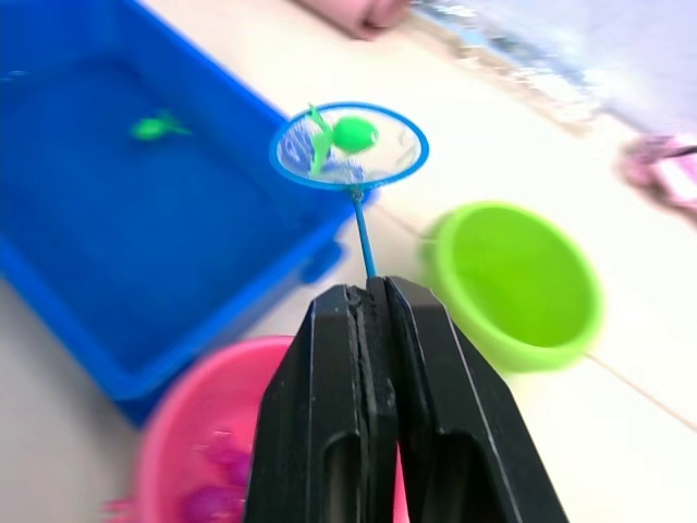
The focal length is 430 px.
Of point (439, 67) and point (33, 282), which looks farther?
point (439, 67)

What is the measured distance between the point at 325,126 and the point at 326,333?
0.502ft

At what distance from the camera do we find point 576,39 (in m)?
0.586

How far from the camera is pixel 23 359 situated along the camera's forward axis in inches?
9.47

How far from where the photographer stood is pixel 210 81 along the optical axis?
11.86 inches

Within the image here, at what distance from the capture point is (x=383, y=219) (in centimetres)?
35.5

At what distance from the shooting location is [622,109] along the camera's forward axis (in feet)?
1.879

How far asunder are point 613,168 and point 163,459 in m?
0.550

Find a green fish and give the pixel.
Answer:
(351, 134)

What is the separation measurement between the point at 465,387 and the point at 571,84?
0.645 meters

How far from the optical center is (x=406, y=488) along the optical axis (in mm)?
66

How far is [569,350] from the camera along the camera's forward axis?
24.8 cm

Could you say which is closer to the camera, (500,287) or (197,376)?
(197,376)

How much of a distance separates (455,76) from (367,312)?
0.528 meters

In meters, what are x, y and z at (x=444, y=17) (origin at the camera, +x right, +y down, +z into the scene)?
(0.135, -0.335, 0.588)

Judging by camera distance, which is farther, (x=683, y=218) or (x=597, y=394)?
(x=683, y=218)

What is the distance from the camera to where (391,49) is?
1.750ft

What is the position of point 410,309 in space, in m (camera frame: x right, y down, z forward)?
(0.011, 0.009, 0.073)
